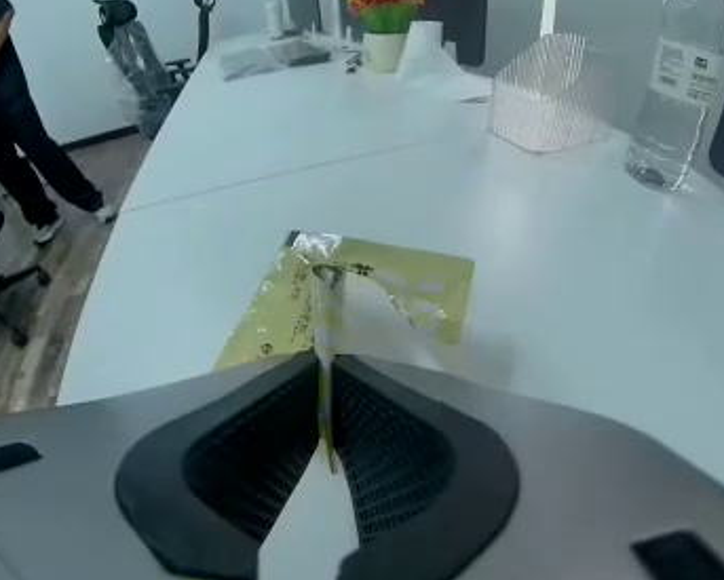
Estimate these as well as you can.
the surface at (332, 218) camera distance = 9.3 inches.
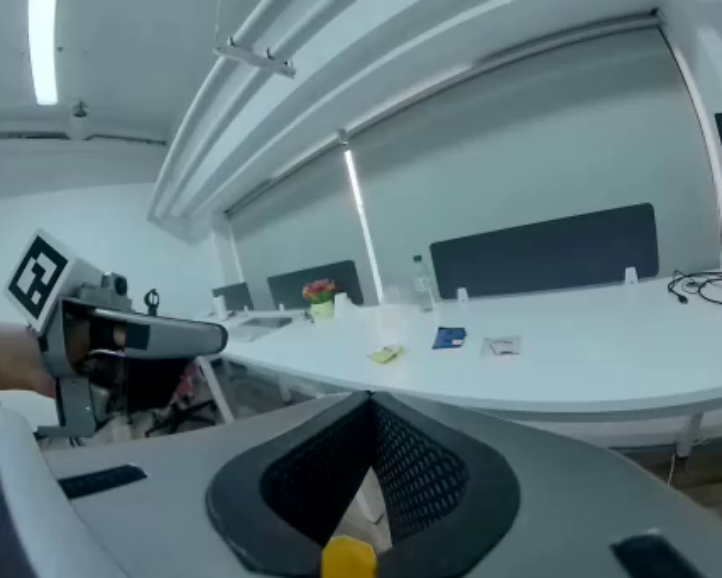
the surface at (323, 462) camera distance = 3.2 inches.
